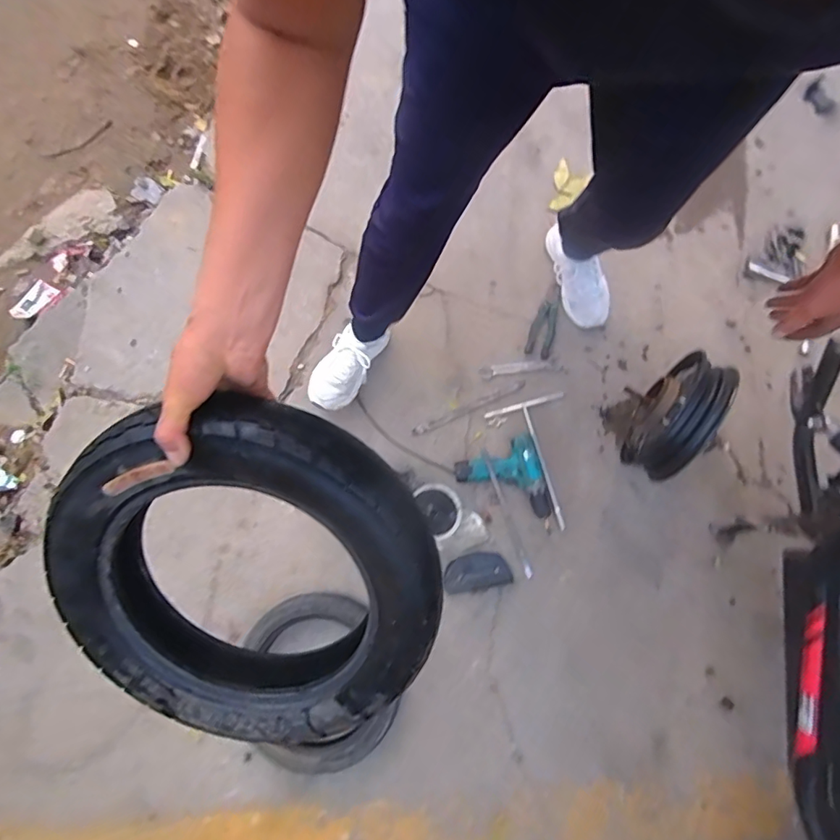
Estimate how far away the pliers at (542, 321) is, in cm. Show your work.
Edge pixels: (559, 286), (540, 358)
Physical size across the line of sight ≈ 17.6 cm
Size in pixels = √((559 - 540)² + (358 - 286)²) = 74 px
Focal length ≈ 500 px
Depth = focal length · physical size / size in pixels = 500 · 17.6 / 74 = 118.9 cm
